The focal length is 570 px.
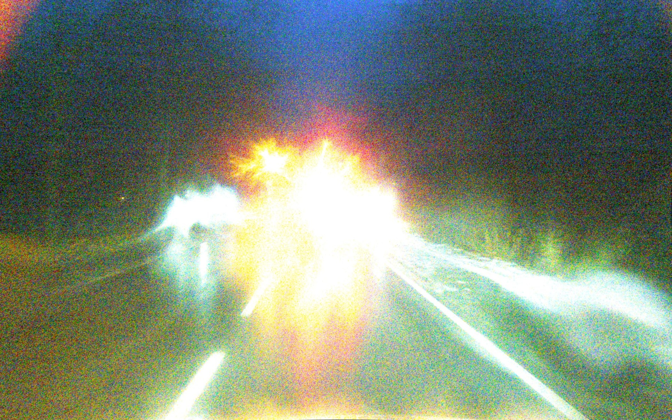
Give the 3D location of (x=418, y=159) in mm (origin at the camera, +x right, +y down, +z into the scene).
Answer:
(5360, -3143, 39146)

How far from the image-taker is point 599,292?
9.25 metres

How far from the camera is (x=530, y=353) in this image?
608 centimetres

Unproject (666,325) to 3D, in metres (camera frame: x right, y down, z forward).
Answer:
(4.18, 1.46, 7.27)

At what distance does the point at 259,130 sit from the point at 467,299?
6078 cm

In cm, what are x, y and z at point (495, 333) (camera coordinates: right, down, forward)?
(193, 152, 709)

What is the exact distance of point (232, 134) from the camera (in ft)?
114

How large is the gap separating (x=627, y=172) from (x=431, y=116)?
1400cm

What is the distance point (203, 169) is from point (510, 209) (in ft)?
63.3

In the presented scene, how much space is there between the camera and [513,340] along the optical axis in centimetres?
668

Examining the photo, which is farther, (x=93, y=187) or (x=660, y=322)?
(x=93, y=187)

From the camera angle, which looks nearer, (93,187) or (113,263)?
(113,263)

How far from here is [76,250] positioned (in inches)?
589

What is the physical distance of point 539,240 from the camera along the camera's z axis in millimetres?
13139

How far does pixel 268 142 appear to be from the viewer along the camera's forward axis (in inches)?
2725

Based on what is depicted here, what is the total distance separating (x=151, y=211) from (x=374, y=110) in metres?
20.4

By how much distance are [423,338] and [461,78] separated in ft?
59.6

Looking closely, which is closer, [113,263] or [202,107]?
[113,263]

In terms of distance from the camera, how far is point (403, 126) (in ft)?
134

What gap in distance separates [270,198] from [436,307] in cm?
6636

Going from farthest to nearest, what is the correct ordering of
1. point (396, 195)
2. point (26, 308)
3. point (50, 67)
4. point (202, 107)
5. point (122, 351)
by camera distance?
point (202, 107) > point (396, 195) > point (50, 67) > point (26, 308) > point (122, 351)

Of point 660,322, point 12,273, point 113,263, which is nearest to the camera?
point 660,322

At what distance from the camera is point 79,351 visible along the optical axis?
19.0 ft
